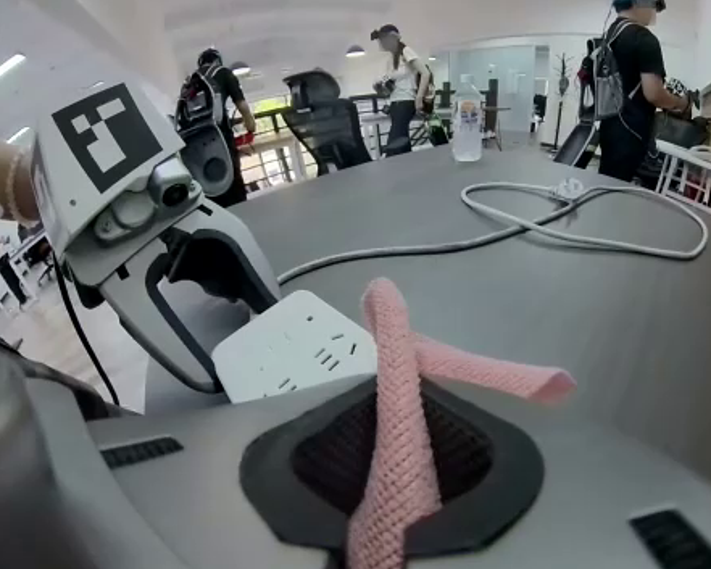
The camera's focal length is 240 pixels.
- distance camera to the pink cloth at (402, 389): 0.086 meters
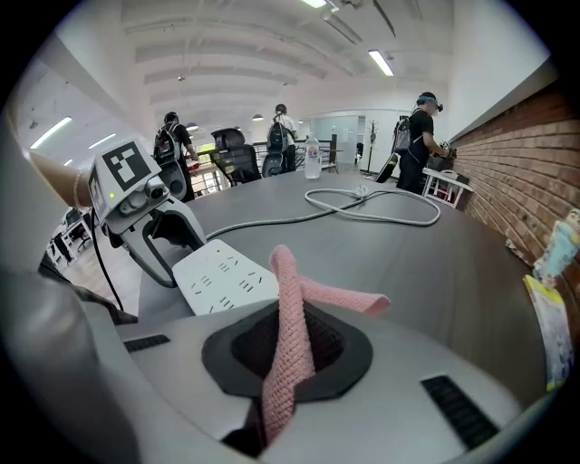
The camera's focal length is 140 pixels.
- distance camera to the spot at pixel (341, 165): 5.038 meters
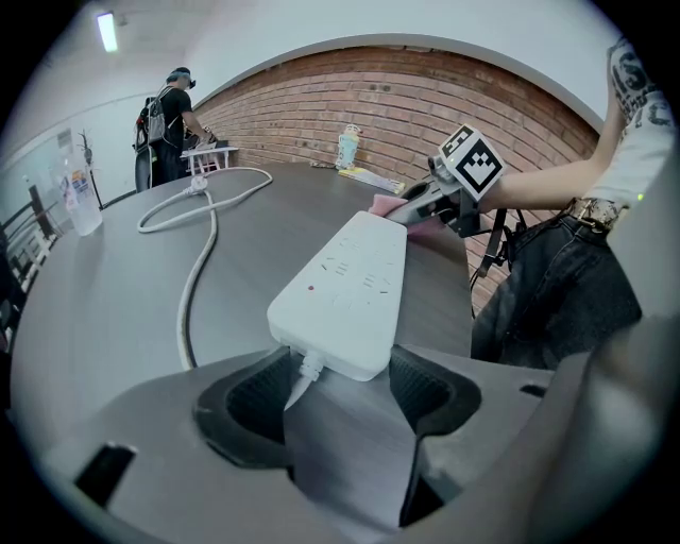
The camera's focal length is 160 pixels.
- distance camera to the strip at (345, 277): 0.132 meters
